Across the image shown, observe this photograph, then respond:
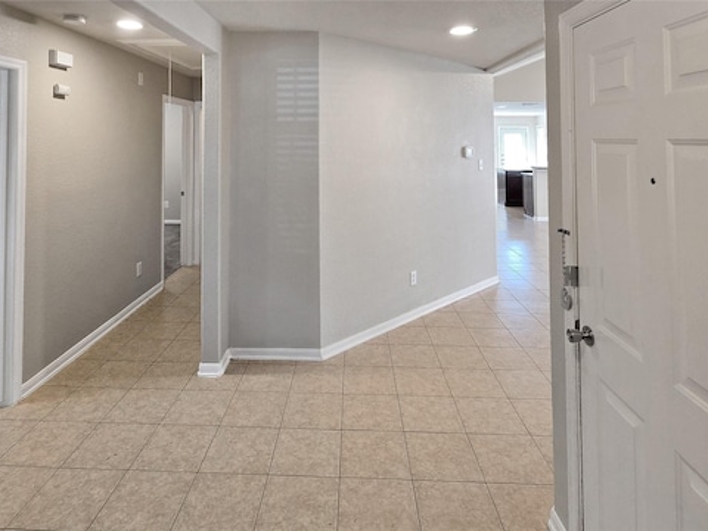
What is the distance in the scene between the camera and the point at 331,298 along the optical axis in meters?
3.85

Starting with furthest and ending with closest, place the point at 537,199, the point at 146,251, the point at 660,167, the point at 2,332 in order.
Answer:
1. the point at 537,199
2. the point at 146,251
3. the point at 2,332
4. the point at 660,167

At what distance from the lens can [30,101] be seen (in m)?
3.09

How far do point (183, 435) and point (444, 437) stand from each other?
4.47 feet

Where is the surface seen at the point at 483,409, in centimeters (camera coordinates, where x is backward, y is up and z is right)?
(-300, -83, 74)

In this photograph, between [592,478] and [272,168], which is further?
[272,168]

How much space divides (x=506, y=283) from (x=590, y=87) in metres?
4.88

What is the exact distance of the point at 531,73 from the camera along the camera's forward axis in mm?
7957

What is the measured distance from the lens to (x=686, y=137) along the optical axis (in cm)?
106

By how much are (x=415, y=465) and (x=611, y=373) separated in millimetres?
1219

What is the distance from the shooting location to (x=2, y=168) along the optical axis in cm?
294

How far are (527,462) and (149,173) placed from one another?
437cm

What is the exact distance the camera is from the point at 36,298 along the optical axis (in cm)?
322

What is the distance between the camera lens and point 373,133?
13.4 ft

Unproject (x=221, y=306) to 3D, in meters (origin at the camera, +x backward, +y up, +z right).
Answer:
(-3.55, -0.29, -0.93)

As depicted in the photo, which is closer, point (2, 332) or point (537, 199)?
point (2, 332)

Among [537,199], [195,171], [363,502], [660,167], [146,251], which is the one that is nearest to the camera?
[660,167]

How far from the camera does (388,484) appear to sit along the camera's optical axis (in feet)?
7.33

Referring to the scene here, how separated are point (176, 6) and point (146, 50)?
2180mm

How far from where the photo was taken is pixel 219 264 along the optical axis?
3460mm

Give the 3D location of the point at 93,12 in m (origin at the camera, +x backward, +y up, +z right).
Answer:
(-3.18, 1.61, -1.66)

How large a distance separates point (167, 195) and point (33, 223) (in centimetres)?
734

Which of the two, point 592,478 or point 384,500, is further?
point 384,500
